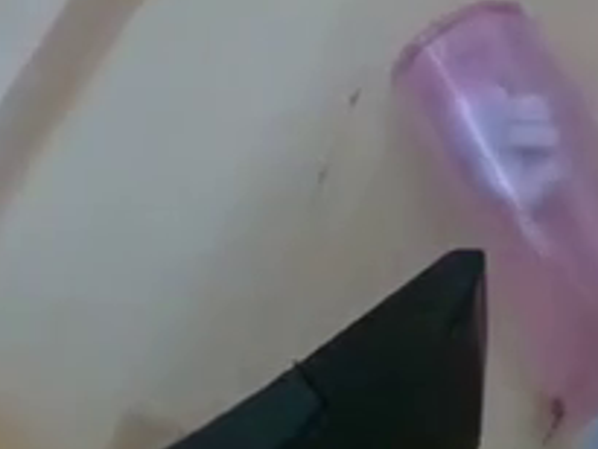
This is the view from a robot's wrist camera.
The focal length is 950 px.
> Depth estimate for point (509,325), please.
Around 135 millimetres
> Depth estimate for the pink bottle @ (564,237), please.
Around 130 millimetres
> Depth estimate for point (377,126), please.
Around 148 millimetres
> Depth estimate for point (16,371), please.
Around 155 millimetres
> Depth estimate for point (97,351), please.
Around 152 millimetres
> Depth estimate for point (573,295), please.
Around 130 millimetres
